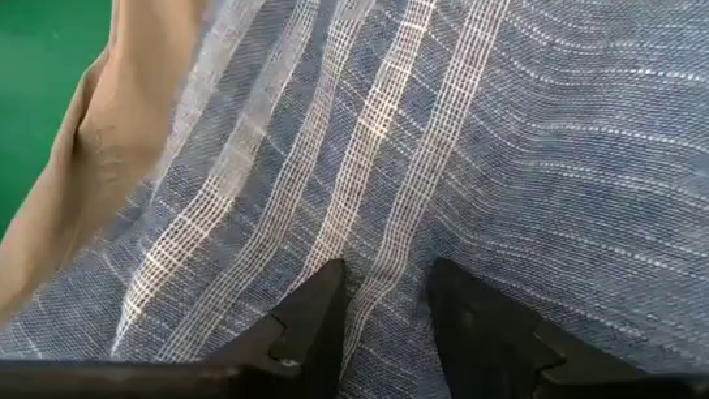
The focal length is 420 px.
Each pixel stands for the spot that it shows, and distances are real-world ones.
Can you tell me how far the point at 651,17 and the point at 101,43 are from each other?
20.7cm

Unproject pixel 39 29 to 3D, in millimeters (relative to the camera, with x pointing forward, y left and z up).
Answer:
(193, 149, 80)

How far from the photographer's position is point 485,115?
0.100 meters

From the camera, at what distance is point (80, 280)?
112 millimetres

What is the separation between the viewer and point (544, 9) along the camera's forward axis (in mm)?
104

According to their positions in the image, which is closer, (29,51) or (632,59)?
(632,59)

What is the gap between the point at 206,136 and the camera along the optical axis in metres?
0.110

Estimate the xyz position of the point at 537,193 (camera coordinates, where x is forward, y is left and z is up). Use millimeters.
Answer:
(98, -42, 1)

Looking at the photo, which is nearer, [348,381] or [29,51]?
[348,381]

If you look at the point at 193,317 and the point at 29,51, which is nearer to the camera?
the point at 193,317

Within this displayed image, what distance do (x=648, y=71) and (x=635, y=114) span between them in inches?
0.40

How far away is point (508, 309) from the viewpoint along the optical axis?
7.7cm

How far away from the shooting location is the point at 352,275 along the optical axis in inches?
3.91

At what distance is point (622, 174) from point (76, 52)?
218 millimetres

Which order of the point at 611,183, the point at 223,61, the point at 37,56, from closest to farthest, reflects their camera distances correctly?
1. the point at 611,183
2. the point at 223,61
3. the point at 37,56

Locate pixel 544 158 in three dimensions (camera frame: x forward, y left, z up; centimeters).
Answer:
(9.9, -4.4, 0.9)

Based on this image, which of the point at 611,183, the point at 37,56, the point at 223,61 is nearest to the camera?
the point at 611,183

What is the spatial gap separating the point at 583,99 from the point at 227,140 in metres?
0.087

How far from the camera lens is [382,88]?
102 millimetres

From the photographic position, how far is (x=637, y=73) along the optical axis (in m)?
0.095

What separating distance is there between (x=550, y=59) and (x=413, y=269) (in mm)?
60

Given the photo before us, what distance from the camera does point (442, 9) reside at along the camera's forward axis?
103 millimetres

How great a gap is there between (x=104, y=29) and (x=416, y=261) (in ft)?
0.601
